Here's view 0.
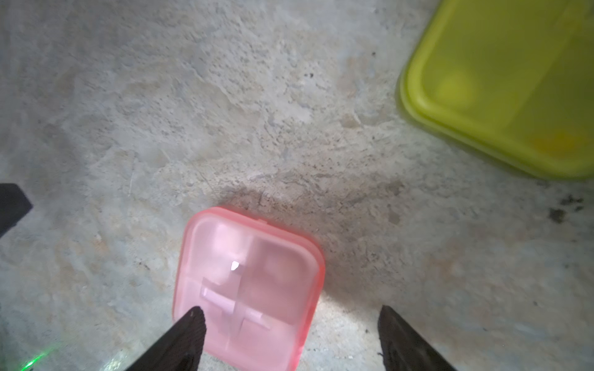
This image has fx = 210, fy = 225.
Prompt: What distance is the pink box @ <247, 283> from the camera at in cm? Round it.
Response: As far as I can tell, the pink box @ <247, 283> is 11 centimetres from the camera.

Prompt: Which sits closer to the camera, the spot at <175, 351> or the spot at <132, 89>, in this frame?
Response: In this photo, of the spot at <175, 351> and the spot at <132, 89>, the one closer to the camera is the spot at <175, 351>.

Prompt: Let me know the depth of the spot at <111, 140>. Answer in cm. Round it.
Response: Seen from the camera, the spot at <111, 140> lies at a depth of 13 centimetres.

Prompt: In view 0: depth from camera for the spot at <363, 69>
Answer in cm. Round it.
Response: The distance from the camera to the spot at <363, 69> is 9 centimetres.

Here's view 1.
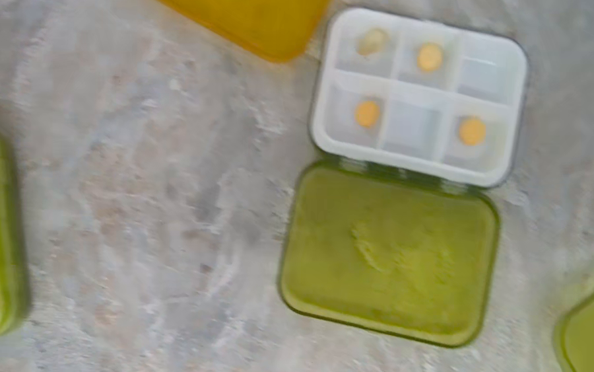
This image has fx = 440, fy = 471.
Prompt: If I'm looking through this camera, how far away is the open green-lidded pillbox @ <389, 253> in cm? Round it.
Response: The open green-lidded pillbox @ <389, 253> appears at a camera distance of 22 centimetres.

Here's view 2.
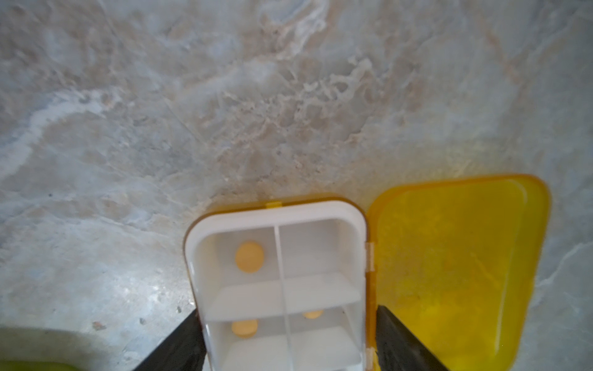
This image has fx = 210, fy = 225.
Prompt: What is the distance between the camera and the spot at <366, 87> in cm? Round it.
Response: The distance from the camera to the spot at <366, 87> is 8 centimetres.

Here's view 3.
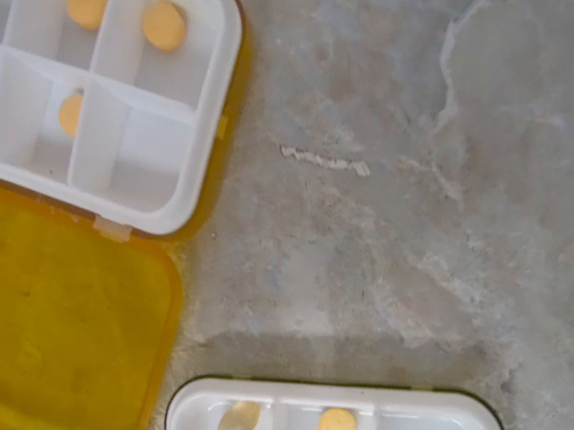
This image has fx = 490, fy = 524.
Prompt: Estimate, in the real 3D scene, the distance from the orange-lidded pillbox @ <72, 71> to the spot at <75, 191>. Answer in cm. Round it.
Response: A straight line from the orange-lidded pillbox @ <72, 71> to the spot at <75, 191> would be 3 centimetres long.

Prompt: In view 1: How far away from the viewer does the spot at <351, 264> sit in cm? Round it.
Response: The camera sees the spot at <351, 264> at a depth of 22 centimetres.

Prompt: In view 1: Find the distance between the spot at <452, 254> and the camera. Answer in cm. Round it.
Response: Seen from the camera, the spot at <452, 254> lies at a depth of 22 centimetres.

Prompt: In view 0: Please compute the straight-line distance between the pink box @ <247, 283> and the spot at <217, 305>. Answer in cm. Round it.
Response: A string stretched from the pink box @ <247, 283> to the spot at <217, 305> would measure 2 centimetres.

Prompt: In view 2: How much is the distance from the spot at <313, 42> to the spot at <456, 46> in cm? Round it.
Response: The Euclidean distance from the spot at <313, 42> to the spot at <456, 46> measures 6 centimetres.

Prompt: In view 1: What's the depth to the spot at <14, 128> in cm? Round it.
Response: The photo places the spot at <14, 128> at a depth of 24 centimetres.

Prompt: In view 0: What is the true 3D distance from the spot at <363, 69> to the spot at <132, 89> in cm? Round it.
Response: Measured in 3D, the distance from the spot at <363, 69> to the spot at <132, 89> is 13 centimetres.

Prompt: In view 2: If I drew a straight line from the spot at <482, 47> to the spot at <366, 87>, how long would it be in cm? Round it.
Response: The distance separating the spot at <482, 47> and the spot at <366, 87> is roughly 5 centimetres.

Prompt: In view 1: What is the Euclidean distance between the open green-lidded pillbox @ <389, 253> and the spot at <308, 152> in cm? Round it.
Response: The distance of the open green-lidded pillbox @ <389, 253> from the spot at <308, 152> is about 6 centimetres.

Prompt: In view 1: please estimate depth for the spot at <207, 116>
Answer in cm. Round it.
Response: The z-distance from the camera to the spot at <207, 116> is 24 centimetres.

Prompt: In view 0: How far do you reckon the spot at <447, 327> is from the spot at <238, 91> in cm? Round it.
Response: Between the spot at <447, 327> and the spot at <238, 91>, the distance is 15 centimetres.

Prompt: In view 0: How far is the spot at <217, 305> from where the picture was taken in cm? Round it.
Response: The spot at <217, 305> sits 11 centimetres from the camera.

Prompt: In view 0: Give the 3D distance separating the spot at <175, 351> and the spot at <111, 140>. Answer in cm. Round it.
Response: Measured point to point, the spot at <175, 351> and the spot at <111, 140> are 13 centimetres apart.

